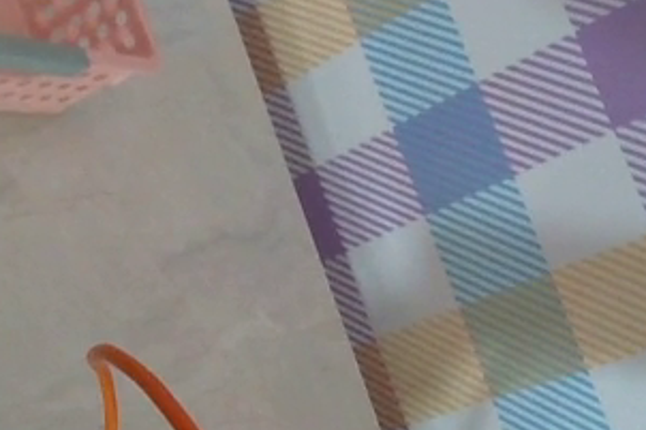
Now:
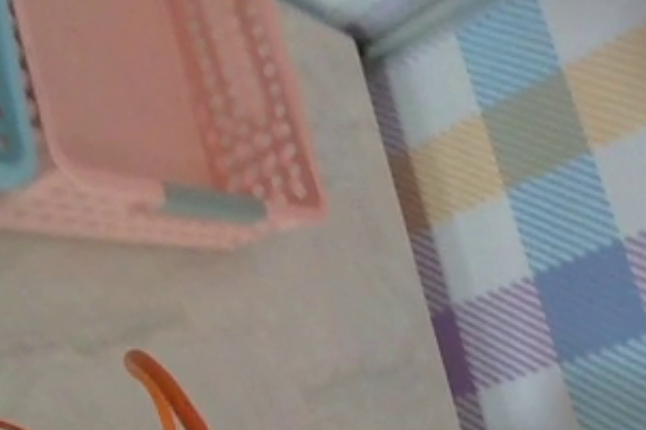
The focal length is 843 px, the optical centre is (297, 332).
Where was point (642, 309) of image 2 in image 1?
[502, 152]
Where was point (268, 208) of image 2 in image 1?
[92, 58]
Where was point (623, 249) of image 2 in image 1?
[480, 92]
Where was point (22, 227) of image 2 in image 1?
out of view
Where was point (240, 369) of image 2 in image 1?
[85, 240]
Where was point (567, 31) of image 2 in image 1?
out of view
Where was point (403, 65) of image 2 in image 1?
out of view
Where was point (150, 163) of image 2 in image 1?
out of view
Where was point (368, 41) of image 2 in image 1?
out of view
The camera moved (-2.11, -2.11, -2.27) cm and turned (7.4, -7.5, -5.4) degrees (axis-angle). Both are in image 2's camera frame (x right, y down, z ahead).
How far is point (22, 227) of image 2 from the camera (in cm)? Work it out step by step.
In image 1: out of view, so can't triangulate
Depth by eye ≈ 43.9 cm
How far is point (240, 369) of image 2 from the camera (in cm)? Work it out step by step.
In image 1: (85, 240)
Lens distortion: small
Corrected for the turn = (85, 240) rotated by (-7.4, 7.5, 5.4) degrees = (204, 336)
Disparity in x = 204 - 240 = -36 px
Pixels from centre = 204 - 297 = -93 px
Depth = (focal length * move right - pixels from centre * move ahead) / disparity = (843 * (-2.11) - (-93) * (-2.27)) / (-36) = (-1778.73 - 211.11) / (-36) = -1989.84 / (-36) = 55.3 cm
